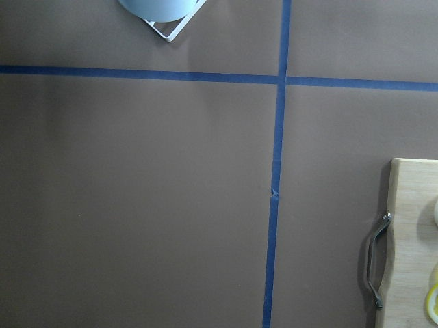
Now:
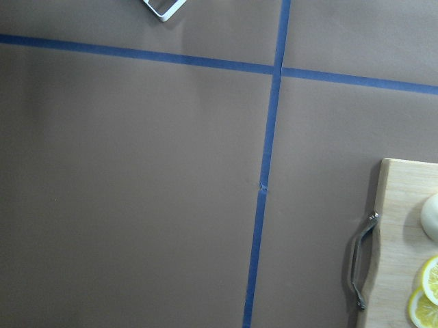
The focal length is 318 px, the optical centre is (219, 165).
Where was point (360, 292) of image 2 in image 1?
[377, 291]
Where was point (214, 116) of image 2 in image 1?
[223, 128]
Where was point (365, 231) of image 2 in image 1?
[379, 231]
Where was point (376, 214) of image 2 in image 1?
[388, 214]
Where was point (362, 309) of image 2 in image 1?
[380, 308]
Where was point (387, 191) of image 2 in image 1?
[399, 191]
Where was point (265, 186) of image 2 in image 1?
[277, 192]
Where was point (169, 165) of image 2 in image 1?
[183, 177]
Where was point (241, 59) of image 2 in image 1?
[245, 72]
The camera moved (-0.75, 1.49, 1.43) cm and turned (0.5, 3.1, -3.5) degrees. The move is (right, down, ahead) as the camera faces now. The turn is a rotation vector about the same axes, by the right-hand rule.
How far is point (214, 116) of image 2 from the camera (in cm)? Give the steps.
In image 1: (223, 128)
Lens distortion: small
With the camera's turn undone = (223, 128) rotated by (-0.5, -3.1, 3.5) degrees = (208, 131)
Disparity in y = 131 - 116 = 15 px
Pixels from centre = 131 - 165 = -34 px
Depth = (focal length · move down - pixels from centre · move ahead) / disparity = (318 · 1.49 - (-34) · 1.43) / 15 = (473.82 - (-48.62)) / 15 = 522.44 / 15 = 34.8 cm
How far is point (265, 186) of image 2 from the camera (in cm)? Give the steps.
In image 1: (277, 192)
Lens distortion: small
With the camera's turn undone = (277, 192) rotated by (-0.5, -3.1, 3.5) degrees = (258, 198)
Disparity in y = 198 - 186 = 12 px
Pixels from centre = 198 - 165 = 33 px
Depth = (focal length · move down - pixels from centre · move ahead) / disparity = (318 · 1.49 - 33 · 1.43) / 12 = (473.82 - 47.19) / 12 = 426.63 / 12 = 35.6 cm
